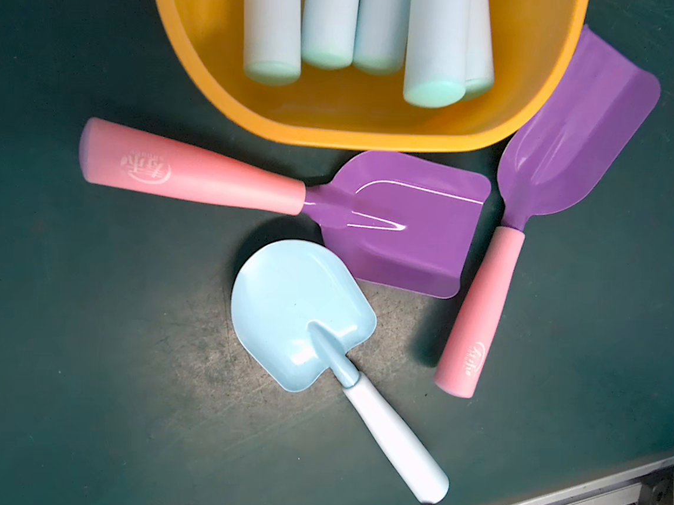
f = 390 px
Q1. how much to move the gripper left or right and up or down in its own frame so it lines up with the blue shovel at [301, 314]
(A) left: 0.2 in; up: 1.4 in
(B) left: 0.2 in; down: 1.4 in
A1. B

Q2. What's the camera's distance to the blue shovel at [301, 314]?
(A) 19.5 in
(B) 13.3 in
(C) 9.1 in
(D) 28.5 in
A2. C

